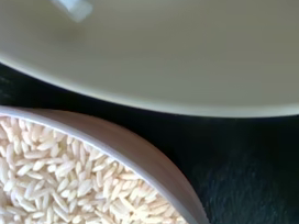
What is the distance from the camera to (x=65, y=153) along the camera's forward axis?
114 mm

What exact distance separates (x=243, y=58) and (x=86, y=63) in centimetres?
3.4

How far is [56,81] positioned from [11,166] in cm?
5.1

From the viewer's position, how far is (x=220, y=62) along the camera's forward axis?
0.079 m

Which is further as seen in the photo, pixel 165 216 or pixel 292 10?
pixel 165 216

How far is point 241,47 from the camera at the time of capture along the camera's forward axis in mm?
83

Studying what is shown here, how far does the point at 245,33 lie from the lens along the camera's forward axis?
0.088 metres

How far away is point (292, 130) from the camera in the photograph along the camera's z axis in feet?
0.368

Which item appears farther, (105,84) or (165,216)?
(165,216)

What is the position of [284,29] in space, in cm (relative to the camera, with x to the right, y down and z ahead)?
(3.3, -2.1, 8.5)

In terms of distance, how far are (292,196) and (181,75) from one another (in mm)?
69

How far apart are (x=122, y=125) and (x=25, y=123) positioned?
29mm

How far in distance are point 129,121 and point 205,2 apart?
0.047 m

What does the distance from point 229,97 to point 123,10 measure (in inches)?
1.60

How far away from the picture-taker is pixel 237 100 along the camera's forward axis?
68 millimetres

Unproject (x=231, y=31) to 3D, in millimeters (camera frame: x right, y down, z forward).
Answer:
(21, -20, 89)

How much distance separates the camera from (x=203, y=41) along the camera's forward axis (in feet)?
0.286

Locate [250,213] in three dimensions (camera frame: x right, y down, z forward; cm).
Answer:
(3.6, 3.6, 12.2)

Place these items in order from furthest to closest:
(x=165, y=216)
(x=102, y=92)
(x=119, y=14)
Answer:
(x=165, y=216)
(x=119, y=14)
(x=102, y=92)

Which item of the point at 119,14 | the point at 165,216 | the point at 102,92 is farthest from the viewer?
the point at 165,216

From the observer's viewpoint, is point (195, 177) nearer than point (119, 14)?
No

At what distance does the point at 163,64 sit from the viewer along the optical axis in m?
0.080

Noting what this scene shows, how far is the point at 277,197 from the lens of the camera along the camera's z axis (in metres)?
0.118
